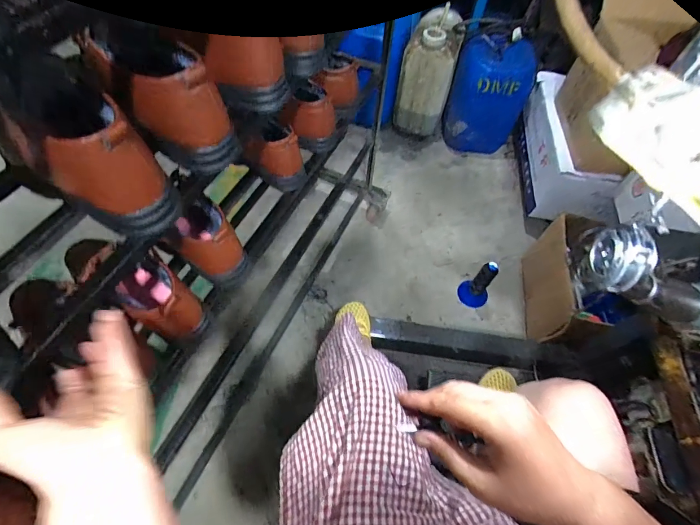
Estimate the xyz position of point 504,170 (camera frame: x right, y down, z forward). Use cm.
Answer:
(68.7, -40.9, 166.8)

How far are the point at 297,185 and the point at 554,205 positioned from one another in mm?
955

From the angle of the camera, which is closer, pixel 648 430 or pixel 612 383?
pixel 648 430

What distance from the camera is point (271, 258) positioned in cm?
142.1

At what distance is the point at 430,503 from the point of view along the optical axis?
491 millimetres

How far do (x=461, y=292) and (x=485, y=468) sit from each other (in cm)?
111.9

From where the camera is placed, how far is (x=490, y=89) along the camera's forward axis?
141.1cm

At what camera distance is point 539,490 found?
253 mm

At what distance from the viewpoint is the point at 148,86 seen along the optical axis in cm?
40.5

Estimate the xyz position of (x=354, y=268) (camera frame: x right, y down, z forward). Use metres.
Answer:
(0.015, 0.022, 1.377)

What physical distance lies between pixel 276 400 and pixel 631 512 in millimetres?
988

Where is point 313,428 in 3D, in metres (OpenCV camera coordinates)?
(-0.052, 0.237, 0.539)

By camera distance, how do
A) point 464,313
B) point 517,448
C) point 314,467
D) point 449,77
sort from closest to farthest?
point 517,448
point 314,467
point 464,313
point 449,77

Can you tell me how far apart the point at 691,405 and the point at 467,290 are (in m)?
0.829

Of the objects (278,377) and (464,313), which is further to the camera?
(464,313)

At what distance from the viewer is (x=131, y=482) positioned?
262 mm

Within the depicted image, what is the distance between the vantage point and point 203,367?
1169 millimetres

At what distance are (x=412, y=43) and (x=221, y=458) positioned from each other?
156.0 centimetres

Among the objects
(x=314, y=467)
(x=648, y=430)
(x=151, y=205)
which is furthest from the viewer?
(x=648, y=430)

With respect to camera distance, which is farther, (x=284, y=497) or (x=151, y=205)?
(x=284, y=497)

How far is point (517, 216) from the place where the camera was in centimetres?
157.1

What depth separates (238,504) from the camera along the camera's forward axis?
989 millimetres

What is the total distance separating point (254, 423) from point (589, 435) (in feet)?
2.789
